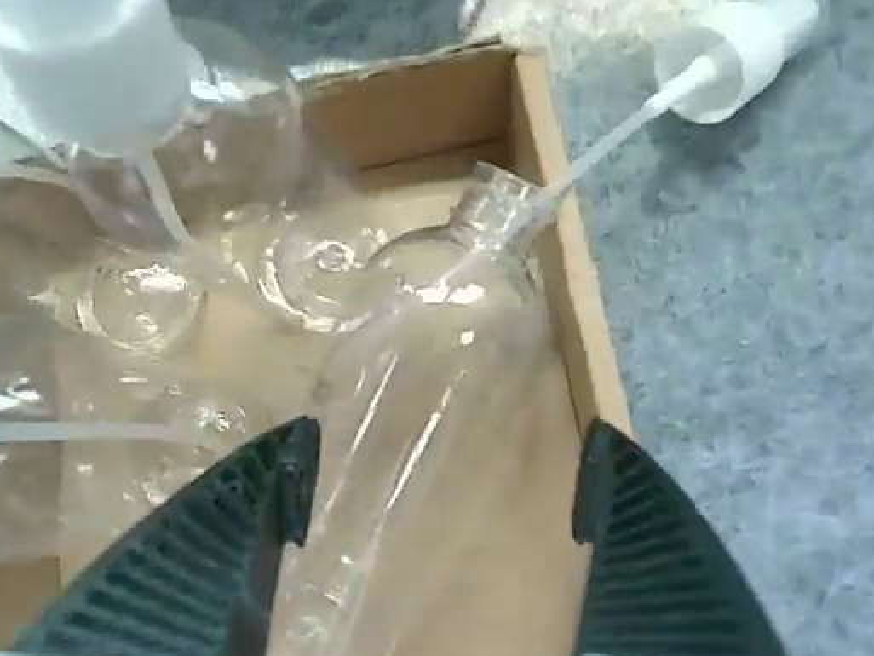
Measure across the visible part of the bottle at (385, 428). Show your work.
Physical size ~ 5.0 cm
Endpoints: (316, 407), (504, 466)
Size in the image = sqrt((504 - 316)**2 + (466 - 407)**2) = 197 px
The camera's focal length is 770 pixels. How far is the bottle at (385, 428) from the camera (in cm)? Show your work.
Depth = focal length * physical size / size in the image = 770 * 5.0 / 197 = 19.5 cm
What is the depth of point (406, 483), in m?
0.19
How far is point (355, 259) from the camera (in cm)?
20.5
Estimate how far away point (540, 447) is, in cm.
18.4
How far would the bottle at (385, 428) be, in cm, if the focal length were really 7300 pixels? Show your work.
Depth = focal length * physical size / size in the image = 7300 * 5.0 / 197 = 185.3 cm
